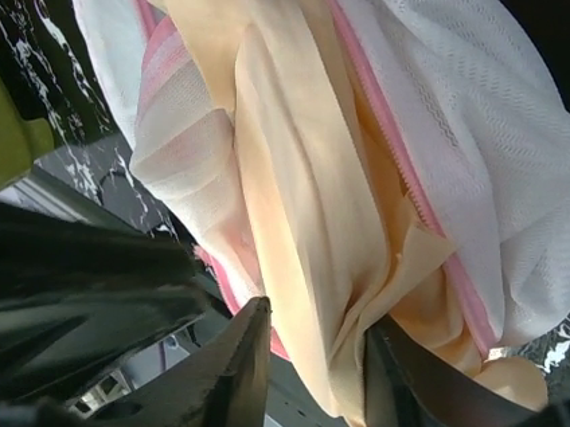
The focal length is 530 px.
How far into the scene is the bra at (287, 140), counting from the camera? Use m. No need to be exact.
0.12 m
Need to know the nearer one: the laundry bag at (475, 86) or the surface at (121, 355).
the laundry bag at (475, 86)
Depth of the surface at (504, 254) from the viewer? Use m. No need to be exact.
0.13 m
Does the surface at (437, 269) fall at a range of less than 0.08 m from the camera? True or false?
false
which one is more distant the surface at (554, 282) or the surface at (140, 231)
the surface at (140, 231)
